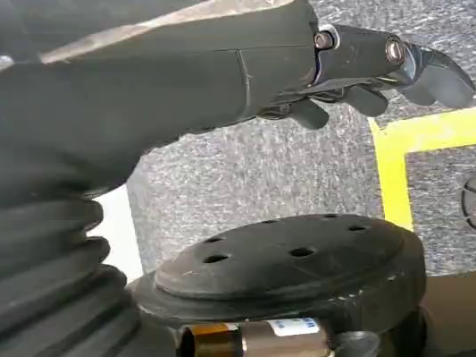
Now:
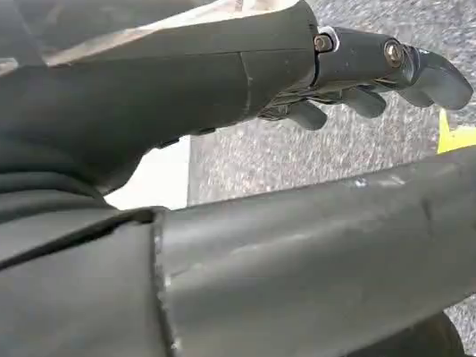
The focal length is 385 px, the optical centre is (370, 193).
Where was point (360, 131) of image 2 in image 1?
[300, 157]
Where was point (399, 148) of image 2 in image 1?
[340, 161]
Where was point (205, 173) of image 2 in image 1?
[157, 248]
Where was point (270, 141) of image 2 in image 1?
[215, 195]
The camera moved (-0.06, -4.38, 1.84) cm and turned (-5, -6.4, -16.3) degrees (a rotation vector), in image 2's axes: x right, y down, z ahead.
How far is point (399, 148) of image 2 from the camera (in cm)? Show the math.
Same point in image 1: (340, 161)
Lens distortion: small
Without the rotation = (340, 161) rotated by (5, 6.4, 16.3) degrees = (398, 126)
Disparity in y = 126 - 148 = -22 px
Pixels from centre = 126 - 193 = -67 px
Depth = (focal length · move down - pixels from centre · move ahead) / disparity = (385 · (-4.38) - (-67) · 1.84) / (-22) = (-1686.3 - (-123.28)) / (-22) = -1563.02 / (-22) = 71.0 cm
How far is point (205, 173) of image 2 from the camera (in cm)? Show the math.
Same point in image 1: (157, 248)
Lens distortion: small
Without the rotation = (157, 248) rotated by (5, 6.4, 16.3) degrees = (208, 160)
Disparity in y = 160 - 173 = -13 px
Pixels from centre = 160 - 193 = -33 px
Depth = (focal length · move down - pixels from centre · move ahead) / disparity = (385 · (-4.38) - (-33) · 1.84) / (-13) = (-1686.3 - (-60.72)) / (-13) = -1625.58 / (-13) = 125.0 cm
